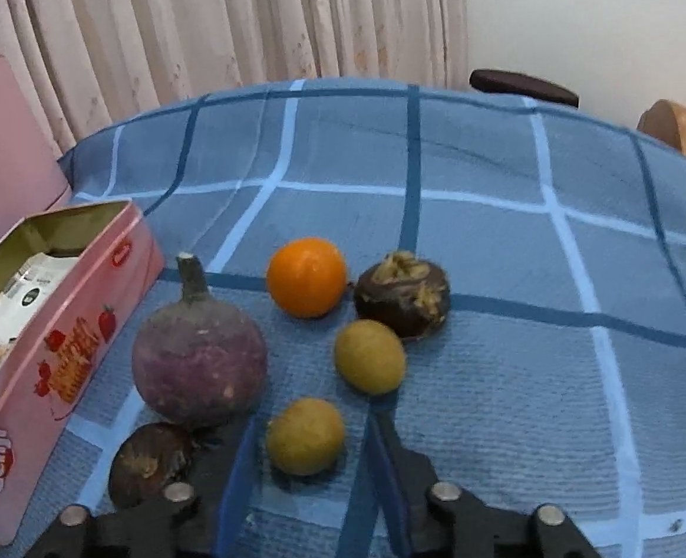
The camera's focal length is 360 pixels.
Say the depth of the point at (356, 157). In millimeters, please. Tell me briefly.
Answer:
271 millimeters from the camera.
Going by depth from the camera, is the point at (166, 452) the nearer one relative to the point at (168, 531)? Return a boolean.
Answer:
false
How far is the point at (159, 364) from where the picture was taken in millimeters? Tell me briefly.
Answer:
Close to 101 millimeters.
From this vantage point, how far off is the point at (166, 476) in millimeters? Tell me briefly.
Answer:
Approximately 88 millimeters.
How far back from the lens is the point at (110, 202) in millimeters? Tell me briefly.
Answer:
186 millimeters or so.
Is the point at (579, 480) less than 200 millimeters from the camera? Return a boolean.
Answer:
true
how far apart the point at (110, 202) and the point at (579, 480)
In millimeters, please. Tell me briefly.
Answer:
About 275 millimeters apart.
what is distance between the point at (168, 531) and the point at (166, 476)
In millimeters, please. Tell me briefly.
Answer:
Just about 41 millimeters.
